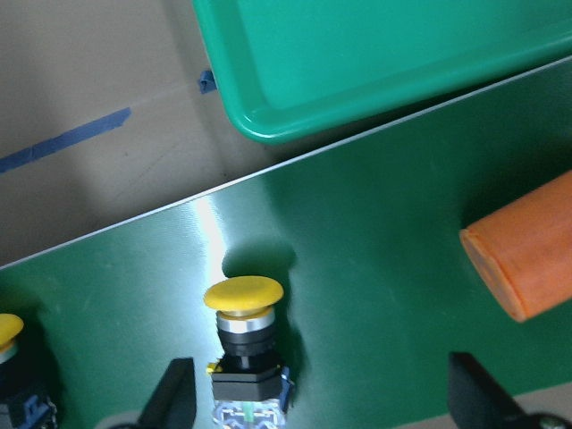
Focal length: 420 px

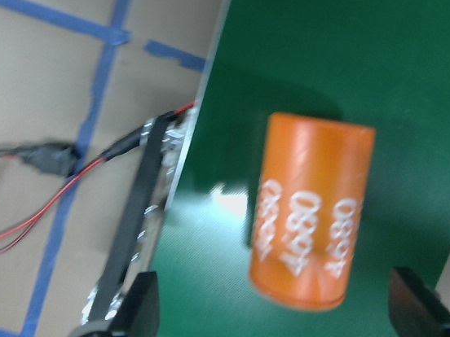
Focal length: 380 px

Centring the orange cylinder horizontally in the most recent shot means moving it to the left.
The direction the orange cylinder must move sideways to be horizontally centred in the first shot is left.
